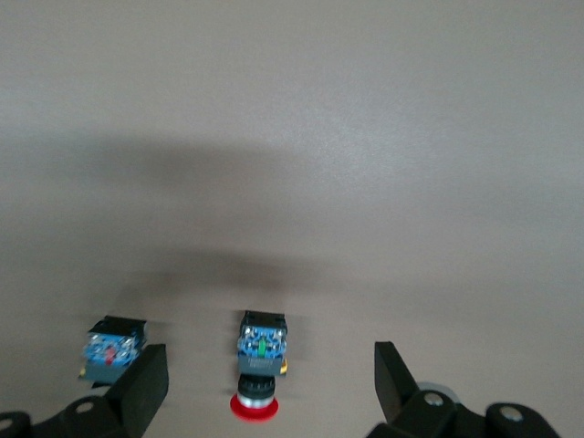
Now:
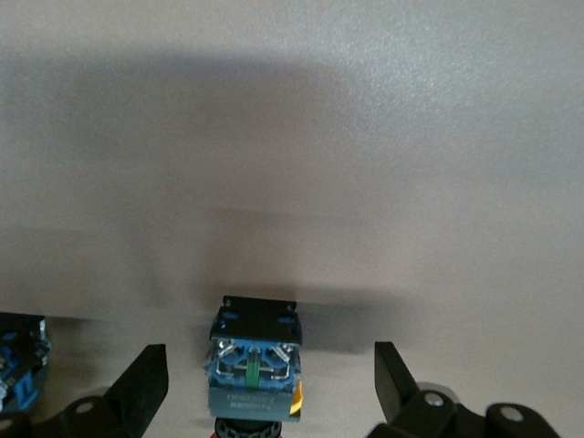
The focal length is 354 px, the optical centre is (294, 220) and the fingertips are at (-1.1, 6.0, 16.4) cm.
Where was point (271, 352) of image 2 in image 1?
[272, 335]
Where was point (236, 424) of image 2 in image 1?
[252, 378]
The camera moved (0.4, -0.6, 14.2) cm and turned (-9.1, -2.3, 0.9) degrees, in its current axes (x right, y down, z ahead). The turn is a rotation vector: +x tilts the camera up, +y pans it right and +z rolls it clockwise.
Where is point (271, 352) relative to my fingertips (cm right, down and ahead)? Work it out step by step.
In image 1: (272, 335)
Lens distortion: small
Corrected for the turn = (272, 335) rotated by (9.1, 2.3, -0.9) degrees = (288, 275)
Parallax in y = 275 − 352 = -77 px
Pixels from centre = 275 − 220 = 55 px
Depth = (focal length × move down − pixels from centre × move ahead) ÷ parallax = (354 × (-0.6) − 55 × 14.2) ÷ (-77) = (-212.4 − 781) ÷ (-77) = -993.4 ÷ (-77) = 12.9 cm
Right of the camera = (x − centre x) × depth ÷ focal length = (271 − 294) × 12.9 ÷ 354 = -0.8 cm
Down from the camera = (y − centre y) × depth ÷ focal length = (352 − 220) × 12.9 ÷ 354 = 4.8 cm
From the fingertips = (right, down, depth) − fingertips = (-0.8, 4.8, 12.9) − (-1.1, 6.0, 16.4) = (0.3, -1.2, -3.5) cm
Is that point where the fingertips would close? maybe
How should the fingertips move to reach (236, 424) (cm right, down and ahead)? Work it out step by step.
In image 1: (252, 378)
Lens distortion: small
Corrected for the turn = (252, 378) rotated by (9.1, 2.3, -0.9) degrees = (270, 315)
Parallax in y = 315 − 424 = -109 px
Pixels from centre = 315 − 220 = 95 px
Depth = (focal length × move down − pixels from centre × move ahead) ÷ parallax = (354 × (-0.6) − 95 × 14.2) ÷ (-109) = (-212.4 − 1349) ÷ (-109) = -1561.4 ÷ (-109) = 14.3 cm
Right of the camera = (x − centre x) × depth ÷ focal length = (236 − 294) × 14.3 ÷ 354 = -2.3 cm
Down from the camera = (y − centre y) × depth ÷ focal length = (424 − 220) × 14.3 ÷ 354 = 8.2 cm
From the fingertips = (right, down, depth) − fingertips = (-2.3, 8.2, 14.3) − (-1.1, 6.0, 16.4) = (-1.2, 2.2, -2.1) cm
Is that point where the fingertips would close? no
